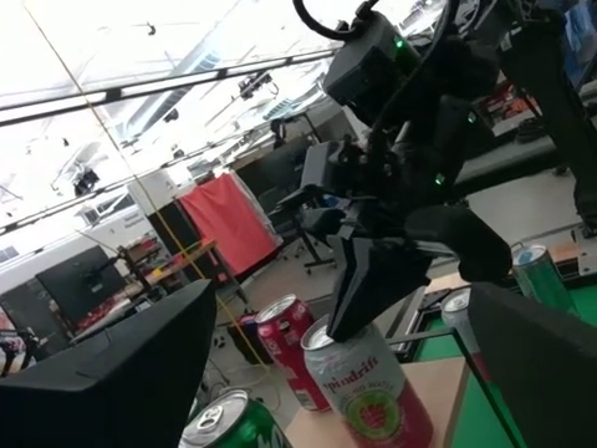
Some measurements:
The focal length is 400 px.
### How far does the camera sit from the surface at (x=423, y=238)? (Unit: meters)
0.23 meters.

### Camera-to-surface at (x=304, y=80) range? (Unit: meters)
5.10 meters.

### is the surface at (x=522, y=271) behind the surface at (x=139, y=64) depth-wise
No.

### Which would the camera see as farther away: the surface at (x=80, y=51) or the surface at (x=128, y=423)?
The surface at (x=80, y=51).

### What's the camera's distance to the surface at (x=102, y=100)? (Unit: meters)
2.95 meters.

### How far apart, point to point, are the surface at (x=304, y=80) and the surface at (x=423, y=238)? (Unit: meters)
5.20 meters.

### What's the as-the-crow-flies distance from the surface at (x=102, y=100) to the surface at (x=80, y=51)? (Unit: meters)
0.70 meters.

